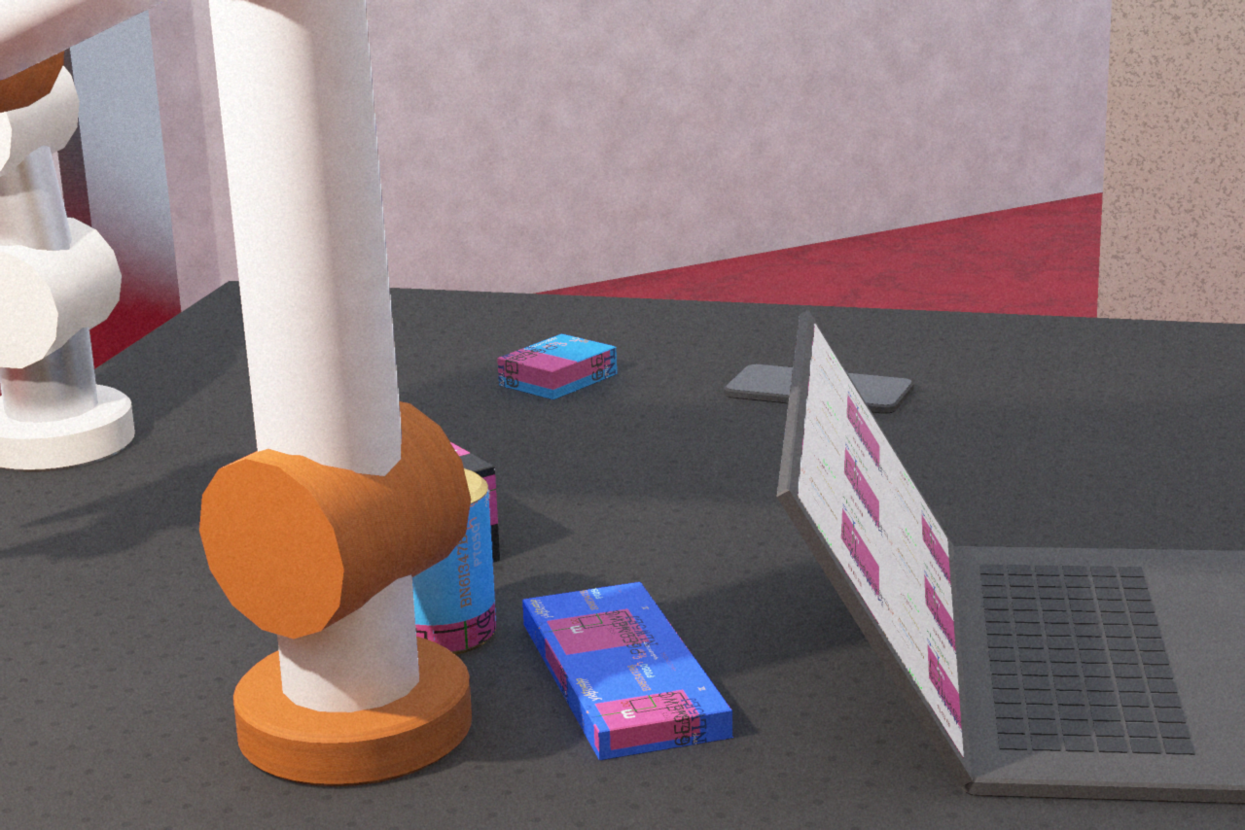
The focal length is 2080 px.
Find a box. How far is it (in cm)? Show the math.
Position in the image: (557, 366)
Edges: (505, 386), (613, 346)
Apparent size = sqrt((613 - 505)^2 + (386 - 346)^2) = 115 px
Real size: about 10.6 cm
Depth = focal length * real size / apparent size = 2080 * 10.6 / 115 = 191.7 cm
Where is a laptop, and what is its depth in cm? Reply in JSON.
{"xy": [1020, 624], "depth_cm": 136.5}
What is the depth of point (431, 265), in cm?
434.2
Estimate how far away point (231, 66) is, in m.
1.12
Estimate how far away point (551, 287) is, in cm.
449.1
